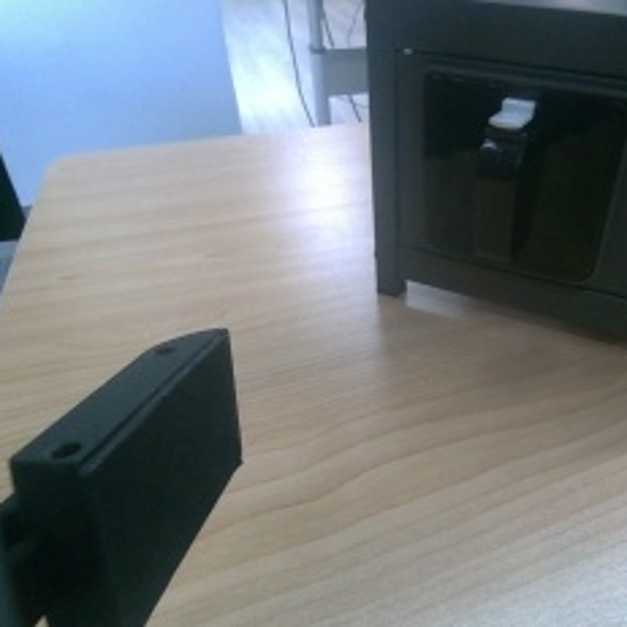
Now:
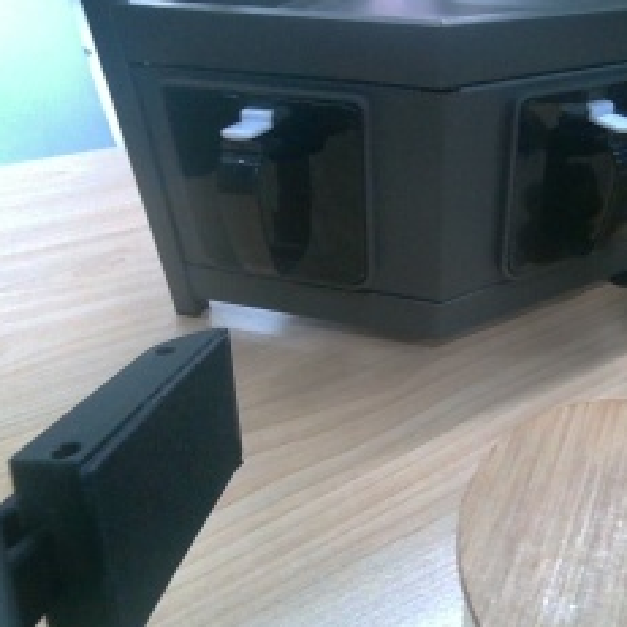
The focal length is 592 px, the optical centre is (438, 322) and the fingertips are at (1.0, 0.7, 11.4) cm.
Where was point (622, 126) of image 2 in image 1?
out of view
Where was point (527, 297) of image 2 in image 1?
out of view
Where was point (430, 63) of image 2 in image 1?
out of view
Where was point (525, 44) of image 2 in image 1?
out of view
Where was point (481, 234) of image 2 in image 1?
out of view
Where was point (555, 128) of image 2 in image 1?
out of view
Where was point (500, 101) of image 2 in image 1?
out of view
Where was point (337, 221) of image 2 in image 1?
[569, 215]
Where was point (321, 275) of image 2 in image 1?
[541, 267]
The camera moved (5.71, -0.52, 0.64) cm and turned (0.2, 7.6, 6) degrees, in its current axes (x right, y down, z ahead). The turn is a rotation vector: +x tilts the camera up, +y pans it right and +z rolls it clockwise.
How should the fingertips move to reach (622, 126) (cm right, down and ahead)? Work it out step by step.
In image 1: out of view, so can't triangulate
Depth by eye ≈ 21.7 cm
Right of the camera = (x − centre x) × depth ÷ focal length = (622 − 438) × 21.7 ÷ 592 = 6.7 cm
Down from the camera = (y − centre y) × depth ÷ focal length = (126 − 322) × 21.7 ÷ 592 = -7.2 cm
From the fingertips = (right, down, depth) − fingertips = (6.7, -7.2, 21.7) − (1.0, 0.7, 11.4) = (5.7, -7.9, 10.3) cm
Would closing now pinch that exact spot? no
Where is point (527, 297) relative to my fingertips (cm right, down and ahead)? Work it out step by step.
In image 1: out of view, so can't triangulate
Depth by eye ≈ 27.8 cm
Right of the camera = (x − centre x) × depth ÷ focal length = (527 − 438) × 27.8 ÷ 592 = 4.2 cm
Down from the camera = (y − centre y) × depth ÷ focal length = (297 − 322) × 27.8 ÷ 592 = -1.2 cm
From the fingertips = (right, down, depth) − fingertips = (4.2, -1.2, 27.8) − (1.0, 0.7, 11.4) = (3.2, -1.9, 16.4) cm
Would closing now pinch that exact spot? no
